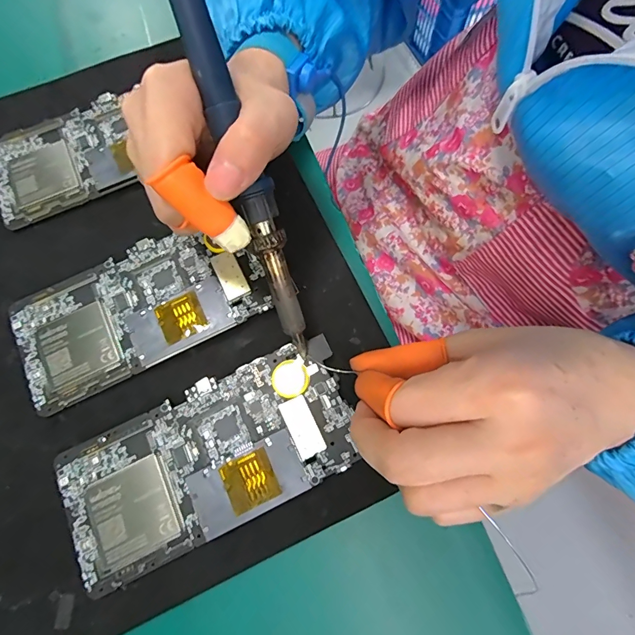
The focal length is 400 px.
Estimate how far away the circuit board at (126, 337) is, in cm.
23.1
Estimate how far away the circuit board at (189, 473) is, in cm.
20.6
